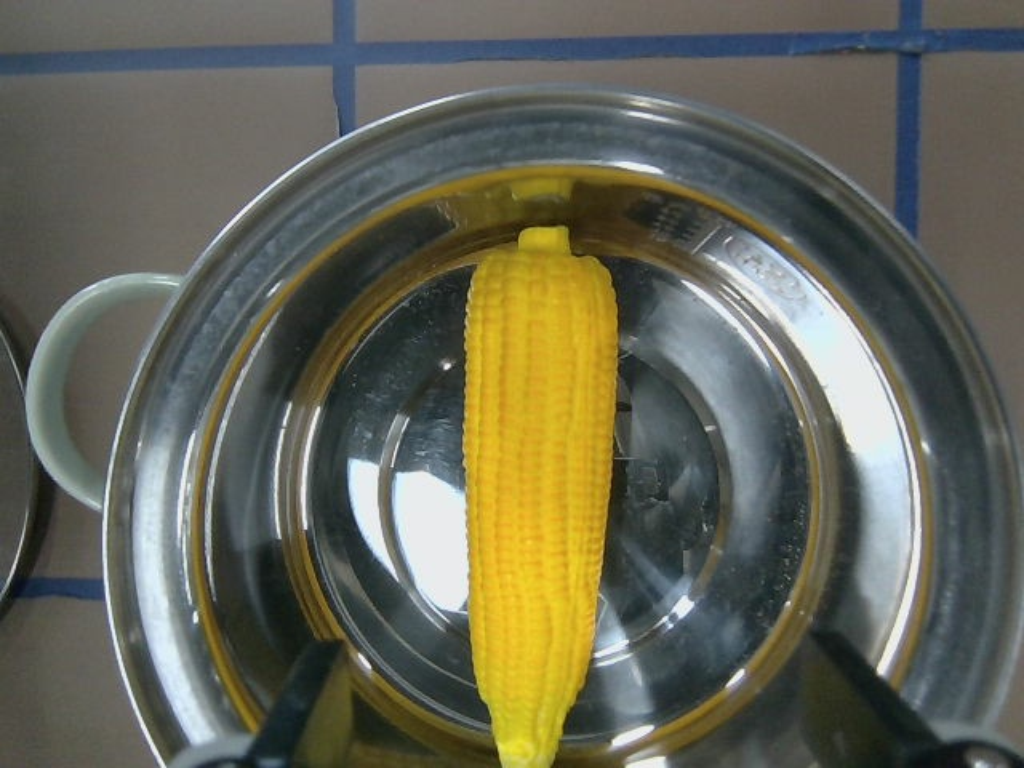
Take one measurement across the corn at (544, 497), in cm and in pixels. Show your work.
Real span: about 4.4 cm
Endpoints: (468, 496), (607, 498)
Span in the image = sqrt((607 - 468)^2 + (498 - 496)^2) = 139 px
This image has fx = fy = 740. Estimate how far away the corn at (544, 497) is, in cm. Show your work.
Distance from the camera = focal length * real span / span in the image = 740 * 4.4 / 139 = 23.4 cm
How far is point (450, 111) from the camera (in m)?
0.188
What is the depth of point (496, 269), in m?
0.227
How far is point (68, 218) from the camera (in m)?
0.327
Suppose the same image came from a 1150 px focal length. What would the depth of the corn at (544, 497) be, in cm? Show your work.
Distance from the camera = focal length * real span / span in the image = 1150 * 4.4 / 139 = 36.4 cm
